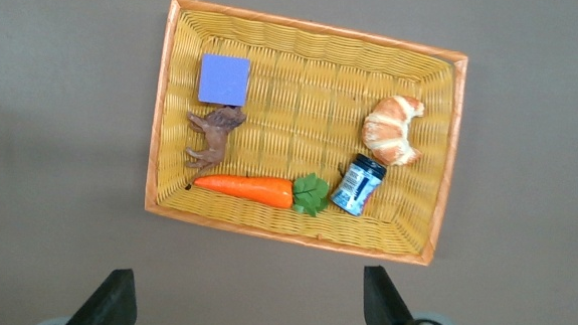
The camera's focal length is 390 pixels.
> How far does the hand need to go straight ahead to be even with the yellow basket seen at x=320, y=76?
40.9 cm
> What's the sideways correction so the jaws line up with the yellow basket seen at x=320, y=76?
7.7 cm right
